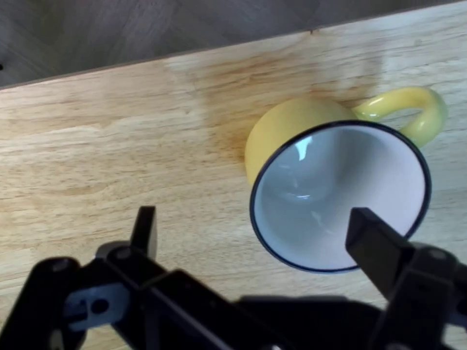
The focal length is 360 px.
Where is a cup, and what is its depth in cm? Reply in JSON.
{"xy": [332, 189], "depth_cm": 27.5}
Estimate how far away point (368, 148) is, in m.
0.24
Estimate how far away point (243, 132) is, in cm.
27.2
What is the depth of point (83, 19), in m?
0.90
